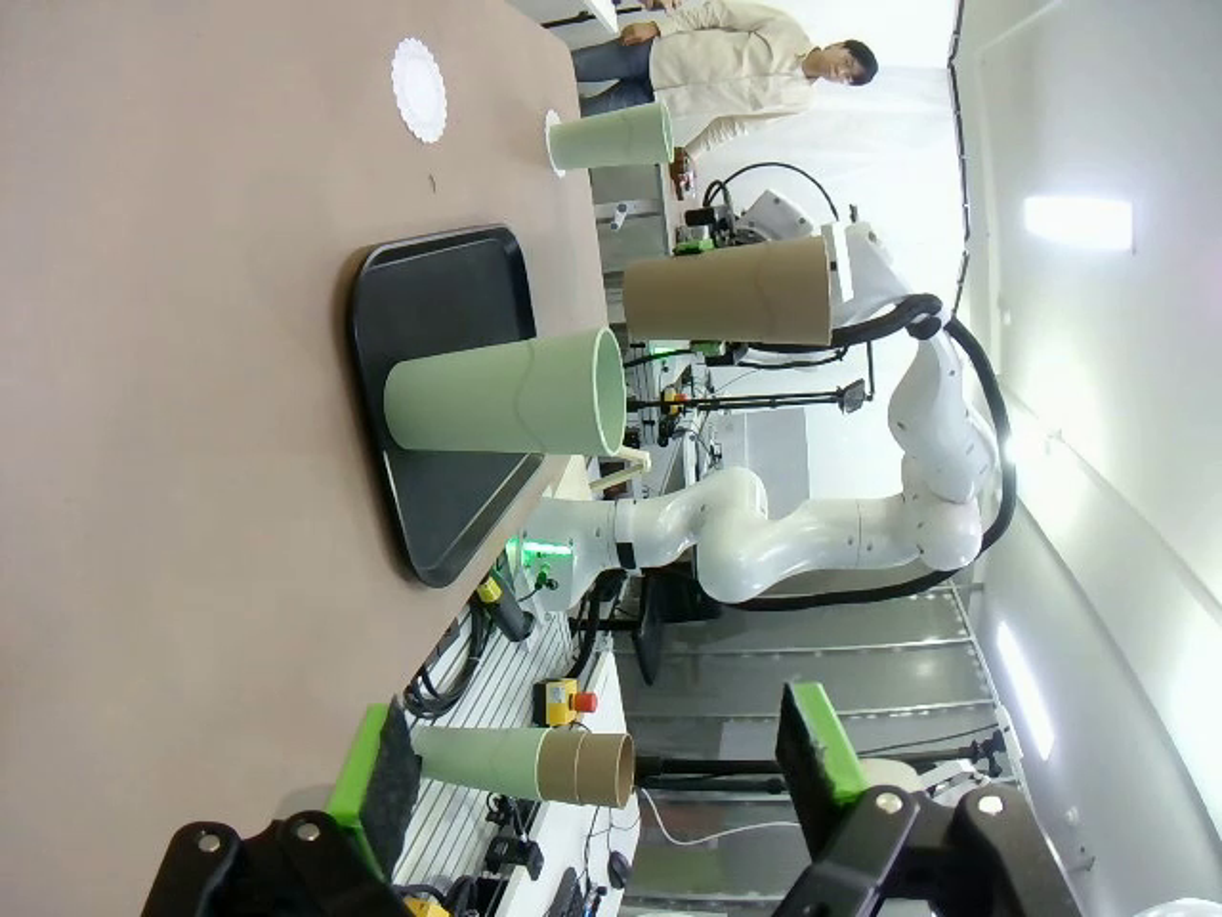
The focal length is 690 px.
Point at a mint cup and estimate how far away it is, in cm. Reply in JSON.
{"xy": [548, 396], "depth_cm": 41.7}
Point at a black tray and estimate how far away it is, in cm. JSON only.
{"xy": [440, 295], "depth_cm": 56.1}
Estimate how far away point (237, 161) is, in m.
0.321
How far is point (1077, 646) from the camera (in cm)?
252.6
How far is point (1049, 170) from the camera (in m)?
2.385
